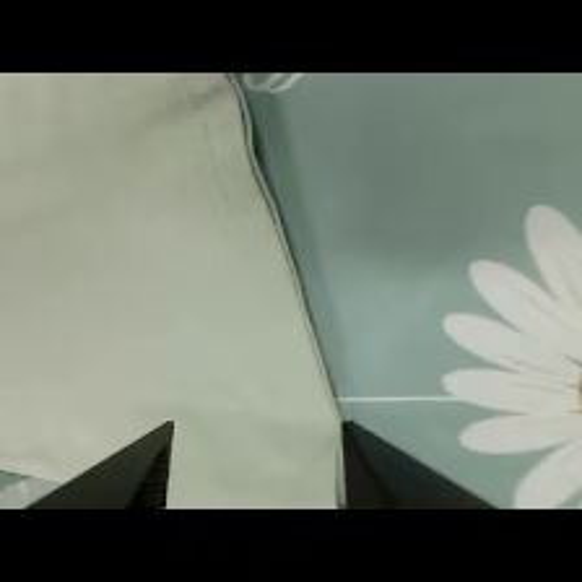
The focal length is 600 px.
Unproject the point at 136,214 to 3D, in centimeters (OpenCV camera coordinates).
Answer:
(-5.1, -4.8, 26.2)

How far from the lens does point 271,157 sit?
21.3 centimetres

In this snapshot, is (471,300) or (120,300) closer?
(471,300)

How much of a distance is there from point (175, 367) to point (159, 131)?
4.45 inches

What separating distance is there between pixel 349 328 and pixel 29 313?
0.195 m

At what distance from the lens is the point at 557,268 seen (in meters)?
0.177

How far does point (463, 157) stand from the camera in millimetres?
178

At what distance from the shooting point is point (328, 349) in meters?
0.237

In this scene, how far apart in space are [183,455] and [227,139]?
0.567ft

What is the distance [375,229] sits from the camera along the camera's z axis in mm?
204

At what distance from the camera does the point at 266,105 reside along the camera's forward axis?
0.205 meters

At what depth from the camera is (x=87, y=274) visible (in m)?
0.296

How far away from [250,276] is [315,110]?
7.2cm

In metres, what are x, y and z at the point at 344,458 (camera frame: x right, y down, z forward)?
(0.030, 0.044, 0.192)

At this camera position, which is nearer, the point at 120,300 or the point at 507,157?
the point at 507,157

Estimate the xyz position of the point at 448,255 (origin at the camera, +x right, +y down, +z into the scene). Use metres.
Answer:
(0.064, -0.022, 0.194)

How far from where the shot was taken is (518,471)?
8.43 inches

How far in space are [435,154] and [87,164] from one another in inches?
6.04

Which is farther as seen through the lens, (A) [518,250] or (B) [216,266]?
(B) [216,266]

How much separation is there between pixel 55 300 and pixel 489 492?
0.752ft

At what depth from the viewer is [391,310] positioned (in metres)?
0.214
